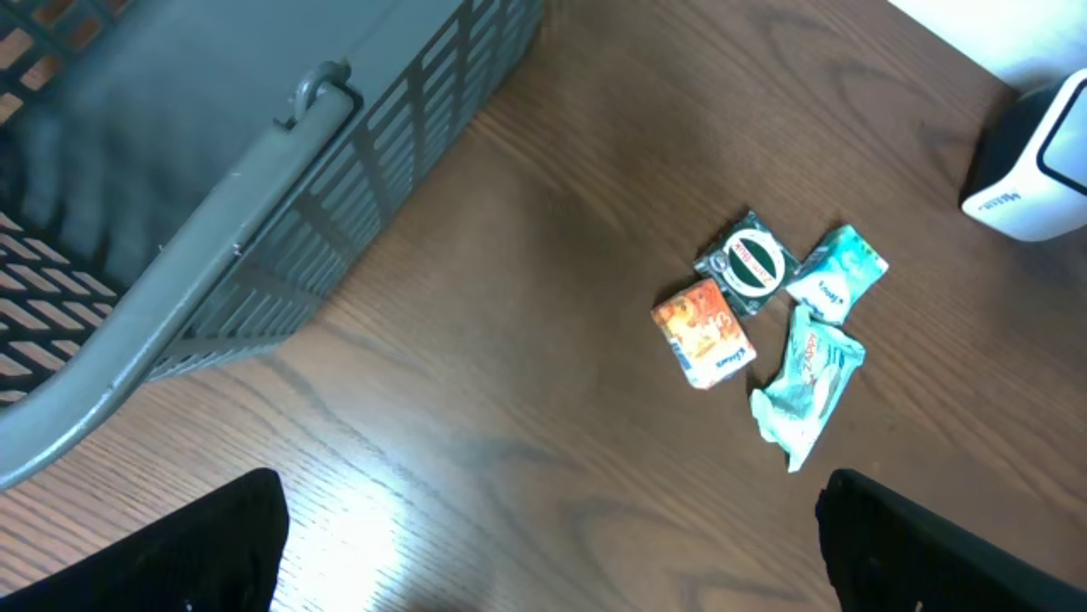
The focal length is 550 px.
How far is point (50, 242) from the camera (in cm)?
36.9
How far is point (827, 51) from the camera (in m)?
0.515
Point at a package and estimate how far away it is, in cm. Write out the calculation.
Location: (697, 320)
Endpoints: (680, 292), (728, 377)
Size in the image = sqrt((728 - 680)^2 + (377 - 292)^2) = 98 px
Actual size: about 7.6 cm
Depth = focal length * actual size / size in the image = 550 * 7.6 / 98 = 42.7 cm
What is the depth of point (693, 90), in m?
0.488
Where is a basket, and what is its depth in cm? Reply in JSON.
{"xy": [187, 228], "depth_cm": 14.8}
